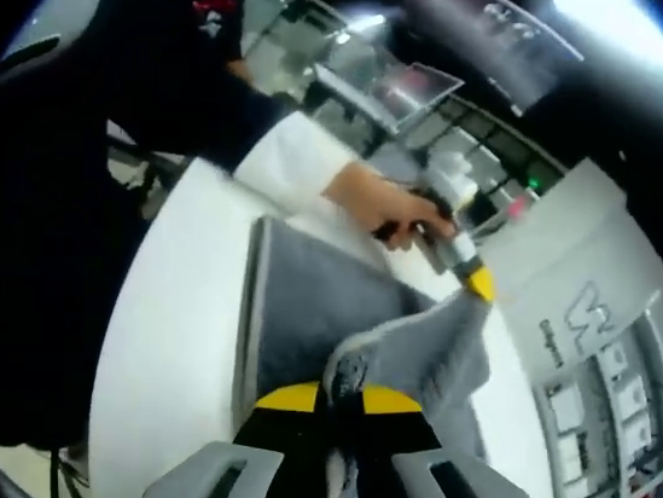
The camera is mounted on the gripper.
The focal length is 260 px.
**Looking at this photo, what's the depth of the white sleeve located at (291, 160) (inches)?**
9.8 inches

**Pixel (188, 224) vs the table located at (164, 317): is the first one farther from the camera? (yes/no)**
yes

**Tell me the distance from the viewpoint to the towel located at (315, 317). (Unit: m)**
0.206 meters

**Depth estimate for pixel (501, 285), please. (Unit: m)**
2.241 meters

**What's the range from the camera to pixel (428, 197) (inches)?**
12.0 inches

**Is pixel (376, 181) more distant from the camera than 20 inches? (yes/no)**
no

